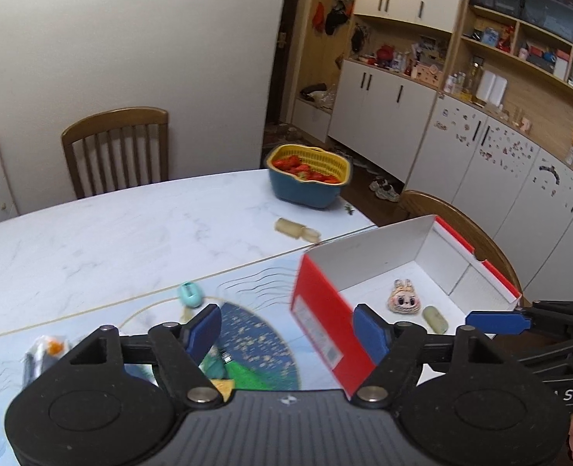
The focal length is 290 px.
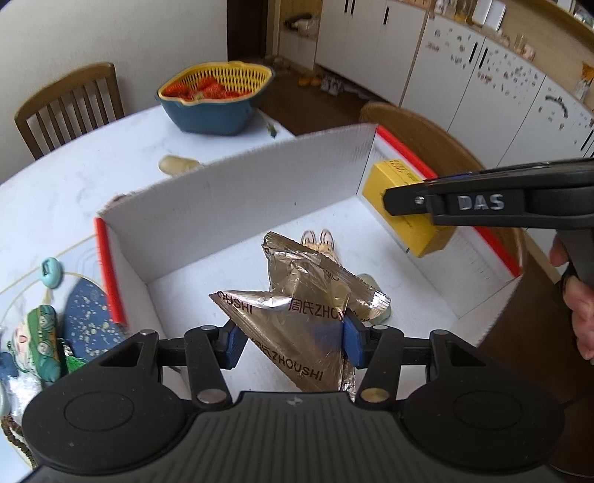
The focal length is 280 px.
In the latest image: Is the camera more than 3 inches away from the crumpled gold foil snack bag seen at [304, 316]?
Yes.

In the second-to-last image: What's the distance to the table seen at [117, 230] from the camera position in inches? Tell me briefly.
Depth: 18.2 inches.

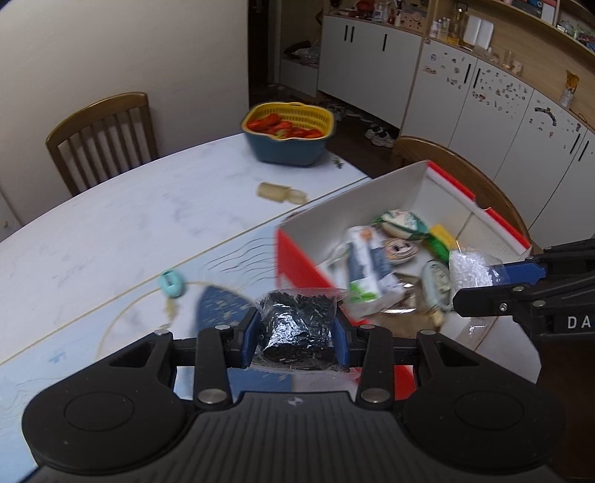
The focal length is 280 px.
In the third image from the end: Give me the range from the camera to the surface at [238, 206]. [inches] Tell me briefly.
22.6 inches, roughly.

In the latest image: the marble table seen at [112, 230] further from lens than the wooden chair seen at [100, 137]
No.

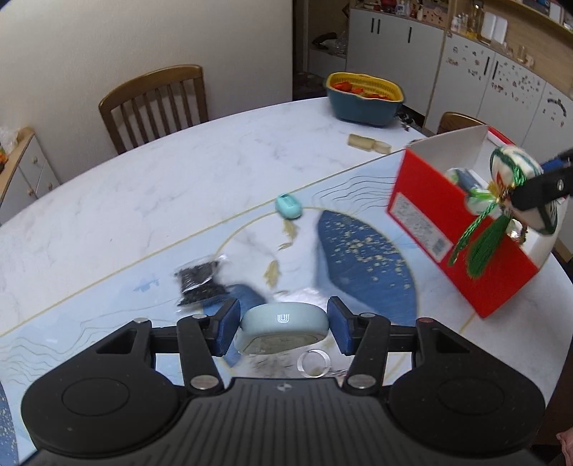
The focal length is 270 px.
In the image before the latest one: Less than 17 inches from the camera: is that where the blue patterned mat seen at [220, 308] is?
Yes.

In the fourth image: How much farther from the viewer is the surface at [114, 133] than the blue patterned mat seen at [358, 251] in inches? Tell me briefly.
Around 21.3 inches deeper.

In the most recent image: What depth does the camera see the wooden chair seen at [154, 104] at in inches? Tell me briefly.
37.3 inches or so.

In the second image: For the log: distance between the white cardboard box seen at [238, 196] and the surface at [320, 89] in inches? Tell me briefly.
approx 95.2 inches

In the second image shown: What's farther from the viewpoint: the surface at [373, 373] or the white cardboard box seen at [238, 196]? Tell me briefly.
I think the white cardboard box seen at [238, 196].

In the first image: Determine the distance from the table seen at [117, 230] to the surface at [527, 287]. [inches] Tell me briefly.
85.5 inches

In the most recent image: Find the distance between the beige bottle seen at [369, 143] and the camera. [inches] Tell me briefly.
The depth is 18.2 inches.

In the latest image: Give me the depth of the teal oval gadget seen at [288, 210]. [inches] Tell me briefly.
Around 13.6 inches.

